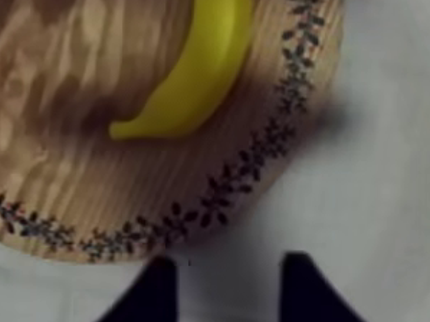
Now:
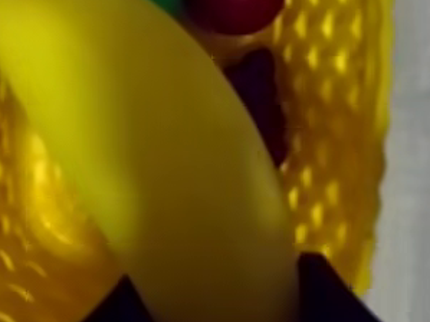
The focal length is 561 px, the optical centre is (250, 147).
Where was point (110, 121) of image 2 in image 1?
out of view
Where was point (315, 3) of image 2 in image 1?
out of view
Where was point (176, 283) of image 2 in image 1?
out of view
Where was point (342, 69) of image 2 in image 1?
out of view
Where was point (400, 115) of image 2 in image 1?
out of view
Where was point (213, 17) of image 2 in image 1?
out of view
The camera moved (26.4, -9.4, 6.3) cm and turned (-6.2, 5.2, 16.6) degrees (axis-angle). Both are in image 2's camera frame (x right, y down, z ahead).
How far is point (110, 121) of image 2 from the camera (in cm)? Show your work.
In image 1: out of view, so can't triangulate
Depth by eye ≈ 8.5 cm
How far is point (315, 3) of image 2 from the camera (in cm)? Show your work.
In image 1: out of view, so can't triangulate
Depth by eye ≈ 23.6 cm
